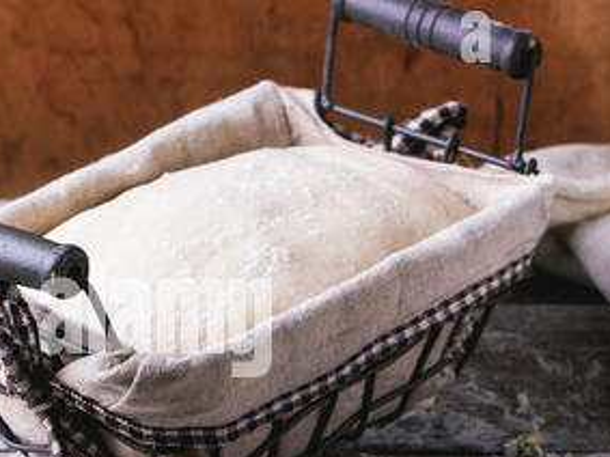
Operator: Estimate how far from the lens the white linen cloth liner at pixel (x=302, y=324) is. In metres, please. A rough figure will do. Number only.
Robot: 0.77
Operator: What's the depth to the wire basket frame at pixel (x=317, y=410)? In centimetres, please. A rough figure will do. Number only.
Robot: 82
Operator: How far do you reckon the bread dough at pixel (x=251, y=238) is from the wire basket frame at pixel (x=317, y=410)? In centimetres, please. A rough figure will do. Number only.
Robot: 8
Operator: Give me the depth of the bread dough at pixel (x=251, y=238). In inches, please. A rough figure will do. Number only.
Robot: 33
